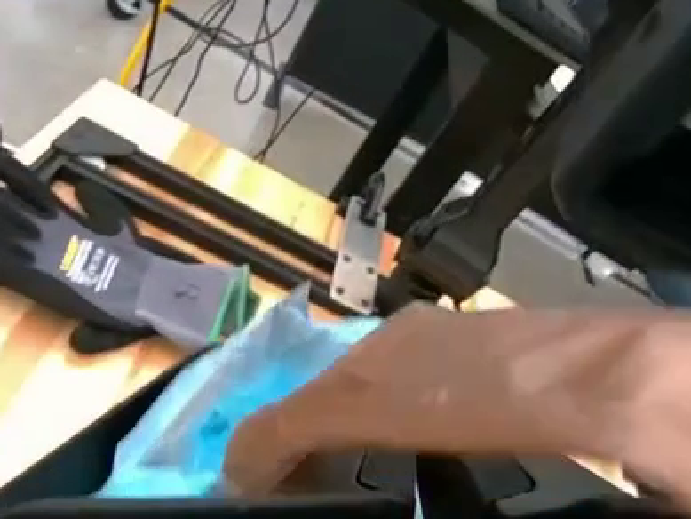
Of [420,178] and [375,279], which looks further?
[420,178]

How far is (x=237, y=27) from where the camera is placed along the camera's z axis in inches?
99.07

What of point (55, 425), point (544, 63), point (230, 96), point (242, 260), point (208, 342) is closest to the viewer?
point (55, 425)

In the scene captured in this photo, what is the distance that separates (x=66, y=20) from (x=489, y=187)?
1950 millimetres

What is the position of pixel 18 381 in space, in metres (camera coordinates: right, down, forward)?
(-0.231, 0.087, 0.410)

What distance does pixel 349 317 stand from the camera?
606 millimetres

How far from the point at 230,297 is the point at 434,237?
19.5 centimetres

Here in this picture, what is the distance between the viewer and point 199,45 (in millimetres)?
2289

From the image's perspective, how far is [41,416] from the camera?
1.317 feet

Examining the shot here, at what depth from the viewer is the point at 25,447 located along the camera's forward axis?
0.384m

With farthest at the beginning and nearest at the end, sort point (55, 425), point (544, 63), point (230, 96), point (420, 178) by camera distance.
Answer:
point (230, 96) → point (420, 178) → point (544, 63) → point (55, 425)

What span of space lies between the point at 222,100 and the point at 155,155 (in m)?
1.585

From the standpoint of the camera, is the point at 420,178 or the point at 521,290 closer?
the point at 420,178

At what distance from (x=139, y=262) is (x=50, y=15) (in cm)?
185.7

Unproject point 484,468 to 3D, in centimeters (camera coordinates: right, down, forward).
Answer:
(1.6, 2.4, 6.6)

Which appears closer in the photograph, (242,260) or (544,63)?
(242,260)

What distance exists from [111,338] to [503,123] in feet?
2.117

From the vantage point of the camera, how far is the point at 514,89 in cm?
83.7

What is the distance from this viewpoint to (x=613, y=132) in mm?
93

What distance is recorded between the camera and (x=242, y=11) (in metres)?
2.647

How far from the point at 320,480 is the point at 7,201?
46.0 centimetres

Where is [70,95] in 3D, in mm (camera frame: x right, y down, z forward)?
(-810, -482, 1737)

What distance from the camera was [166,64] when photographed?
2078mm
